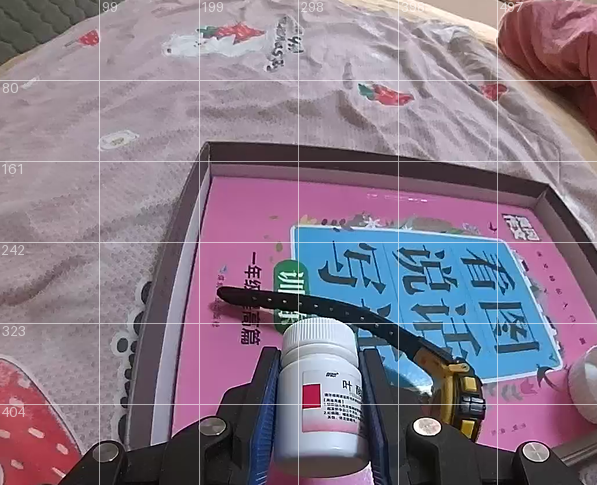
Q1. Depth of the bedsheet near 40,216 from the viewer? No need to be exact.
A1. 0.20 metres

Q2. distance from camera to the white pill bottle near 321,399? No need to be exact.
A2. 0.09 metres

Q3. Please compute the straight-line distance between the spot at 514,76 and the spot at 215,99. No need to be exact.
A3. 0.77 metres

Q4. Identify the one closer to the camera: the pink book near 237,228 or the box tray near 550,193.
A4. the pink book

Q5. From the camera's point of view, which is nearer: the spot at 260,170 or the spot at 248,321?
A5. the spot at 248,321

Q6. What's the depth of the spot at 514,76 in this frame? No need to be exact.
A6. 0.71 metres

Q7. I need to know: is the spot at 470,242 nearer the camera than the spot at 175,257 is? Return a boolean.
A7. false

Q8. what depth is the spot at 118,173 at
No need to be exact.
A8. 0.25 metres

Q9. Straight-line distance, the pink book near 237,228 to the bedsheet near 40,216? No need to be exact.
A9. 0.14 metres

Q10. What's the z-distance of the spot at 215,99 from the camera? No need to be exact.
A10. 0.35 metres

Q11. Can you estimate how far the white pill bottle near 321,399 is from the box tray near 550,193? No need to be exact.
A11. 0.31 metres

